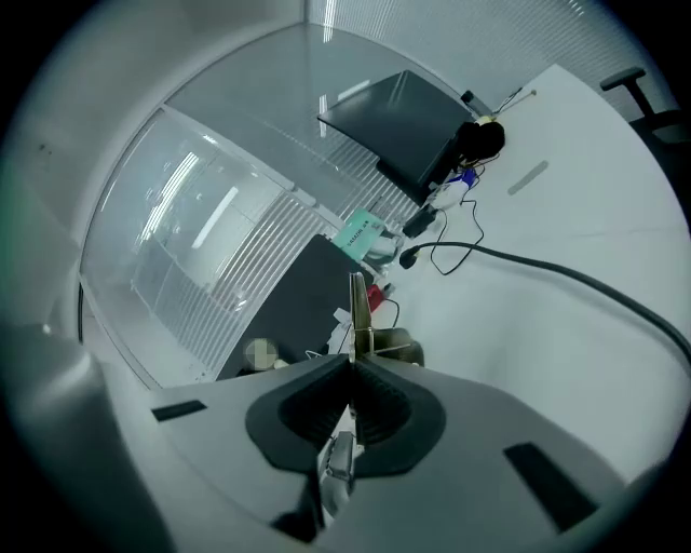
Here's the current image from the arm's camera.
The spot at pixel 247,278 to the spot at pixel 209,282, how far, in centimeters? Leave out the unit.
17.0
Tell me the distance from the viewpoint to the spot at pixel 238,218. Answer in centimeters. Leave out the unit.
51.7
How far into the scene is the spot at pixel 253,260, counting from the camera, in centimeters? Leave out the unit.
53.2
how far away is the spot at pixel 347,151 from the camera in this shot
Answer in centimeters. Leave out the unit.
53.4
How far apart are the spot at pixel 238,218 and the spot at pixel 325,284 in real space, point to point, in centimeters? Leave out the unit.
41.1
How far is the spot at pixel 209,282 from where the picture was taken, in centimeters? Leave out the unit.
51.7
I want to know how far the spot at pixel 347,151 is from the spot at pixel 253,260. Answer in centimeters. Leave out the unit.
53.5
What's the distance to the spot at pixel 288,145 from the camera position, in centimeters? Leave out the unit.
50.6
